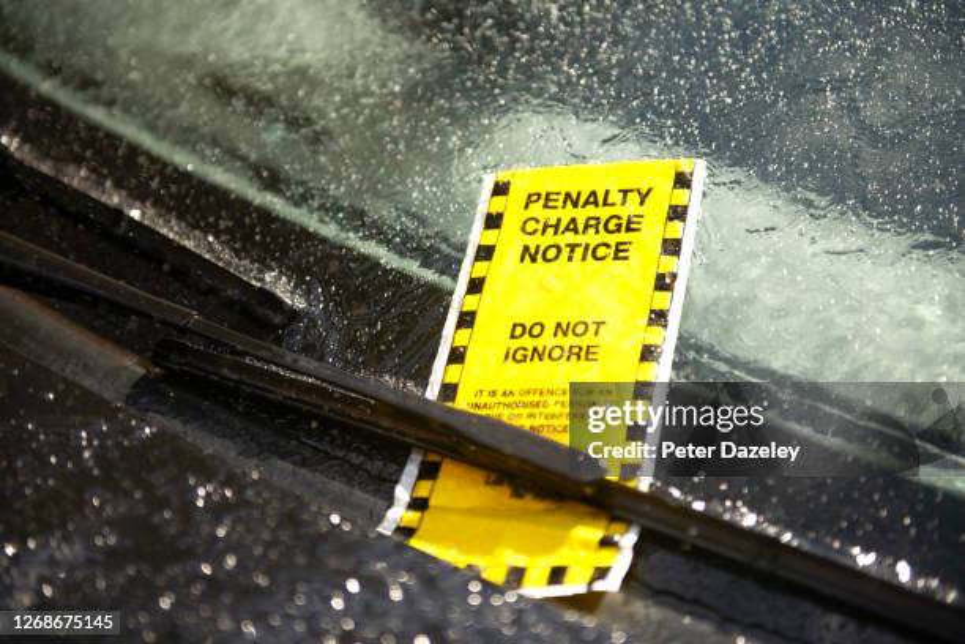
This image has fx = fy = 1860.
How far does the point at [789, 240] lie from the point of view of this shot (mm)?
roughly 927 millimetres
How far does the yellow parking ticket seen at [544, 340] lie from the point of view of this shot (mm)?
roughly 921 millimetres
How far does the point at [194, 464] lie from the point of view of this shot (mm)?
roughly 897 millimetres
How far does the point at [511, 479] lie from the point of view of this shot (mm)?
roughly 884 millimetres
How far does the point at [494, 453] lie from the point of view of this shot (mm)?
roughly 879 millimetres
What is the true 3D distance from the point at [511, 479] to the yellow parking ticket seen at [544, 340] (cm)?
roughly 7.7 centimetres
